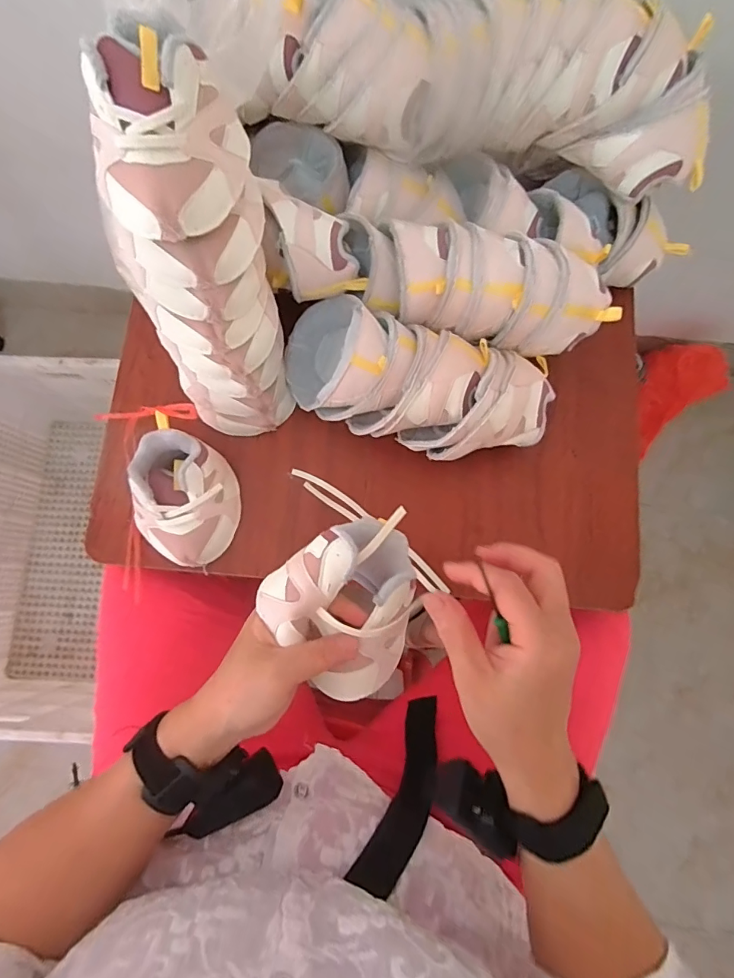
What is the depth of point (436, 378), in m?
0.421
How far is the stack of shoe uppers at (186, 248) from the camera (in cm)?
38.8
